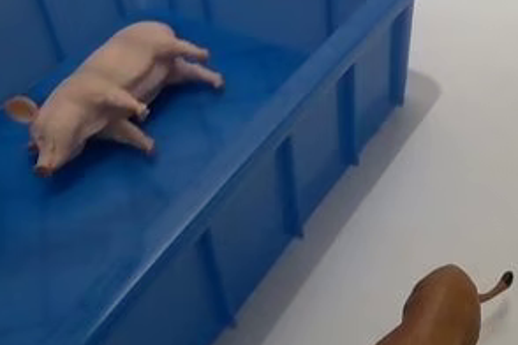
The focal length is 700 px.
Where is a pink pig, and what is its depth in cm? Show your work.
Position in the image: (113, 85)
Endpoints: (37, 153), (202, 49)
Apparent size = √((202 - 37)² + (153 - 49)²) = 195 px
True size ≈ 8.9 cm
Depth = focal length · true size / apparent size = 700 · 8.9 / 195 = 31.9 cm
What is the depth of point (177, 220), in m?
0.18
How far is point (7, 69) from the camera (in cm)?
31.0
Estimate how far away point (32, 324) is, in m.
0.24
